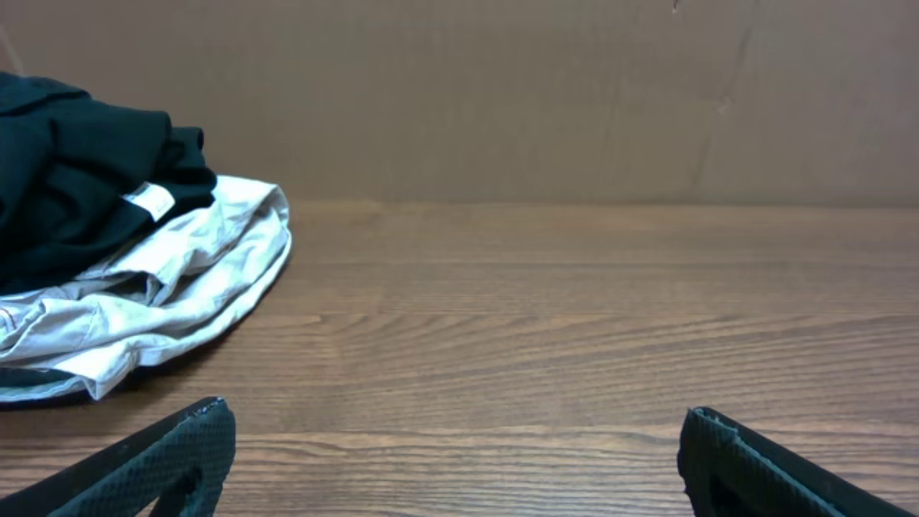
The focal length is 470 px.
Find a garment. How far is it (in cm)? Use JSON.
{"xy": [164, 295], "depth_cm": 31.6}
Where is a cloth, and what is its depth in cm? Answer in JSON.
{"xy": [88, 150], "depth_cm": 29.9}
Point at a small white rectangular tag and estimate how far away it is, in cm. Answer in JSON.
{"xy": [151, 196], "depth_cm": 33.4}
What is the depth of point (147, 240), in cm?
32.4
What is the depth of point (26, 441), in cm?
27.9
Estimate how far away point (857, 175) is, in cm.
65.4
